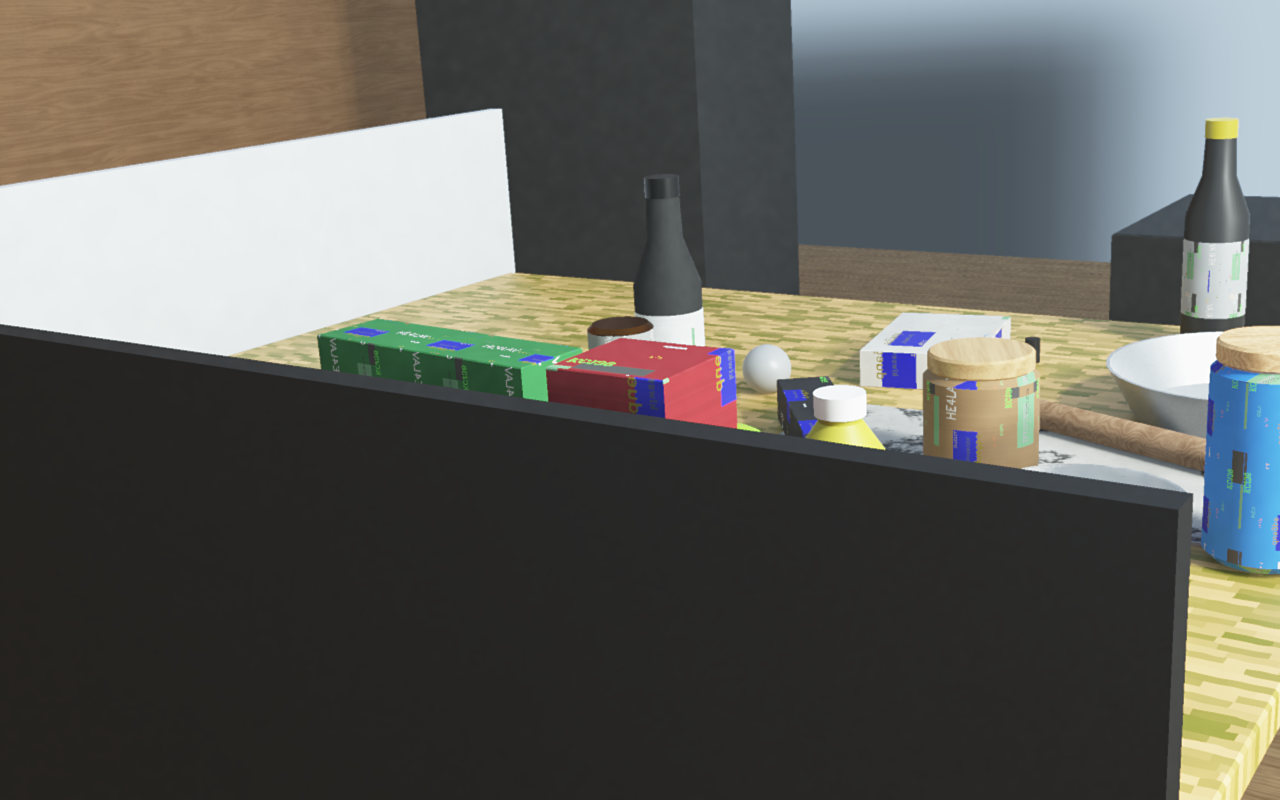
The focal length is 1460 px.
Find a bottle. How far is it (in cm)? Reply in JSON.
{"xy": [1216, 238], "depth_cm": 142.3}
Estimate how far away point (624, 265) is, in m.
3.45
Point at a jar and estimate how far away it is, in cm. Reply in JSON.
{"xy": [982, 402], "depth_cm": 108.6}
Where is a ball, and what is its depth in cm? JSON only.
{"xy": [765, 368], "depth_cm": 140.0}
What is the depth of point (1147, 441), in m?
1.16
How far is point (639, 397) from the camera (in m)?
0.74
